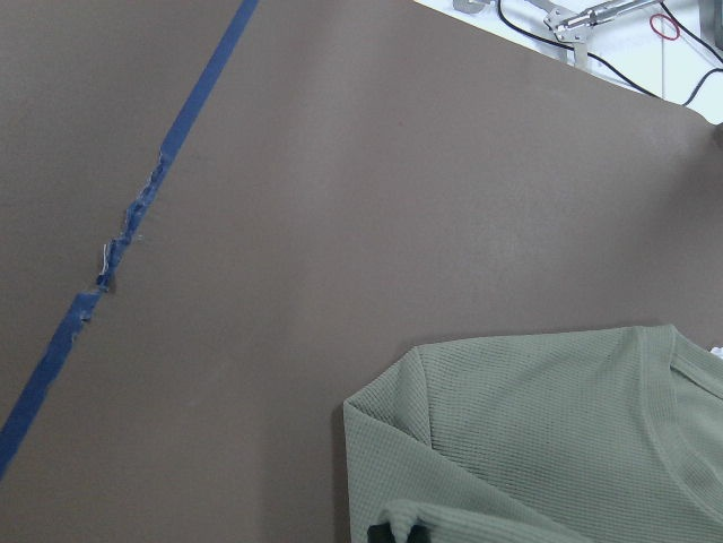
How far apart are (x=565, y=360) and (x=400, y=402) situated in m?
0.10

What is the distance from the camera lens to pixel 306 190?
1.009ft

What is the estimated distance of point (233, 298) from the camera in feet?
0.89

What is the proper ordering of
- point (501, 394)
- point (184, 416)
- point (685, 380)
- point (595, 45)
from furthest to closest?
point (595, 45) → point (685, 380) → point (501, 394) → point (184, 416)

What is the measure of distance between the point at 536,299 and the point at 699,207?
167mm

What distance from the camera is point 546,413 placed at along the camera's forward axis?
0.939ft

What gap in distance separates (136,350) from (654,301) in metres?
0.31

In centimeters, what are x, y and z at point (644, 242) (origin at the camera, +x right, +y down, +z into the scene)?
(19.0, -2.2, 35.4)

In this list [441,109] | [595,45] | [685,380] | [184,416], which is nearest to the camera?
[184,416]

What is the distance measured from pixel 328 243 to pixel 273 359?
73mm

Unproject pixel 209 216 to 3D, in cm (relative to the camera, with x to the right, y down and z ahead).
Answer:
(-8.3, -3.2, 28.6)

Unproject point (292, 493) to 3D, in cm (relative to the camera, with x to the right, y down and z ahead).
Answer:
(-3.2, 10.1, 24.2)

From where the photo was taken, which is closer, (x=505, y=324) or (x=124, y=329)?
(x=124, y=329)

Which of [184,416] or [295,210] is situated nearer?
[184,416]

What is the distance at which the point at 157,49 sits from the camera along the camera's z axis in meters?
0.32

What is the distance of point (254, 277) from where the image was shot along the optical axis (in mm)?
279

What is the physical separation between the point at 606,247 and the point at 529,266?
2.45 inches

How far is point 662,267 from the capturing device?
1.146 feet

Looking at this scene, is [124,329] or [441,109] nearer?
[124,329]

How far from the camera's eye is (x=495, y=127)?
363 millimetres

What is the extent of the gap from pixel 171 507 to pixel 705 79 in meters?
0.71

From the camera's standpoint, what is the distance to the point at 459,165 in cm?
34.2

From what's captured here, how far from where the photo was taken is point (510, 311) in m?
0.31
